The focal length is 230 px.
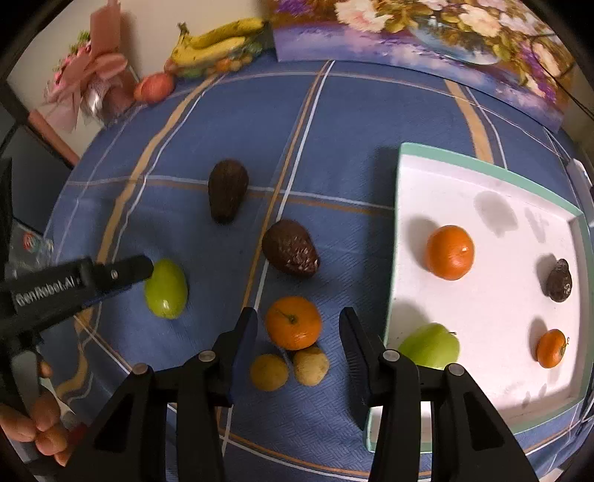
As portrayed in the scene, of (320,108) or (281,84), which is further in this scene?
(281,84)

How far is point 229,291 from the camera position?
0.569 ft

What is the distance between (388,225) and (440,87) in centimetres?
27.4

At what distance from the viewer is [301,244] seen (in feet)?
0.498

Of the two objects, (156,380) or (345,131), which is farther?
(345,131)

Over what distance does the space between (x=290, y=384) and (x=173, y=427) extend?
126 mm

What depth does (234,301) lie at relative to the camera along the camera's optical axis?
17.0cm

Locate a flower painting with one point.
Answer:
[426, 33]

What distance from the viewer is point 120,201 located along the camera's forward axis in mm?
242

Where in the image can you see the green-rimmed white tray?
(399, 223)

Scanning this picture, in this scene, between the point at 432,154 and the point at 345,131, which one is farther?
the point at 345,131

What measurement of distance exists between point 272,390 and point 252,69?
455 millimetres

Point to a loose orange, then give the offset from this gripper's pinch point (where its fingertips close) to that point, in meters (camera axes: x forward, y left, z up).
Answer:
(293, 322), offset (0.004, 0.003, -0.005)

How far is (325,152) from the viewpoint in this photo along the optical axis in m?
0.203

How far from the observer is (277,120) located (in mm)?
230

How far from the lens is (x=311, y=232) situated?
0.179 metres

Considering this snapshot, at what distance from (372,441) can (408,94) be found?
36.7 cm

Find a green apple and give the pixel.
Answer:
(430, 346)

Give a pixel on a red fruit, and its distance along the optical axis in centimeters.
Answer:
(154,86), 29.8 centimeters

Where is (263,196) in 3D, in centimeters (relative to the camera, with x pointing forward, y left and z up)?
(19.8, 2.9, 5.2)

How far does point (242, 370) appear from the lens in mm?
79

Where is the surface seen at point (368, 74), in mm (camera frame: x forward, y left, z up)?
(244, -107, 264)
